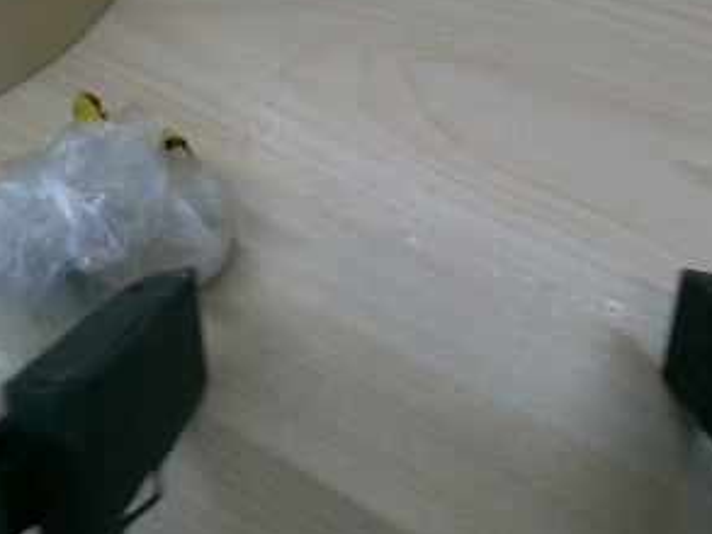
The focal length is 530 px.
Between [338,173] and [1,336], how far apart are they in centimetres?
7.1

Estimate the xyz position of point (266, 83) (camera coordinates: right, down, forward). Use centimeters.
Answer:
(-2.3, -4.7, 13.6)

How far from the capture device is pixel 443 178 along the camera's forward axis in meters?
0.120

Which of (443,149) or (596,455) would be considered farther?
(443,149)

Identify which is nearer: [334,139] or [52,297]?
[52,297]

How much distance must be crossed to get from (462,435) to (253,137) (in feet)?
0.271

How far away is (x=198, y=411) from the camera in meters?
0.100

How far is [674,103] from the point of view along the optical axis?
0.415ft

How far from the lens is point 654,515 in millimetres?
88

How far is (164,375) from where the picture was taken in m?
0.074

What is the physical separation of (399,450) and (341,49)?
10.2 centimetres

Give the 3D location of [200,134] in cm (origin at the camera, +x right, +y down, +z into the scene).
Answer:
(-3.7, -3.2, 12.9)

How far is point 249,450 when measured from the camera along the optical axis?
9.7 centimetres

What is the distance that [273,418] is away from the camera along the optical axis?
9.9cm

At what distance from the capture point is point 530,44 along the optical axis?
13.7 cm

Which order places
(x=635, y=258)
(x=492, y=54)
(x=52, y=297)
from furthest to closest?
(x=492, y=54)
(x=635, y=258)
(x=52, y=297)

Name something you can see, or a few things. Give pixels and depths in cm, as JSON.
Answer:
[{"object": "crumpled plastic wad", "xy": [66, 224], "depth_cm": 8.7}]

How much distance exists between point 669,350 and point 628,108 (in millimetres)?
67
